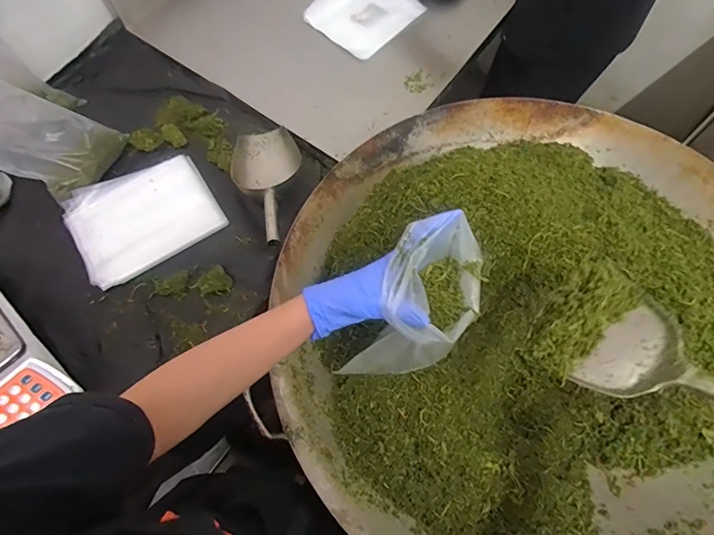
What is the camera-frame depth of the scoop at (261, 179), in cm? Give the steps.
Edges: (293, 139), (266, 240)
Real size across the line of sight ≈ 18.6 cm
Size in the image = √((293 - 266)² + (240 - 139)²) = 105 px
Focal length ≈ 420 px
Depth = focal length · real size / size in the image = 420 · 18.6 / 105 = 74.4 cm
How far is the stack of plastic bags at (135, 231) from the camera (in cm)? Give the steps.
Edges: (76, 247), (209, 188)
Real size across the line of sight ≈ 26.0 cm
Size in the image = √((209 - 76)² + (247 - 188)²) = 145 px
Depth = focal length · real size / size in the image = 420 · 26.0 / 145 = 75.3 cm
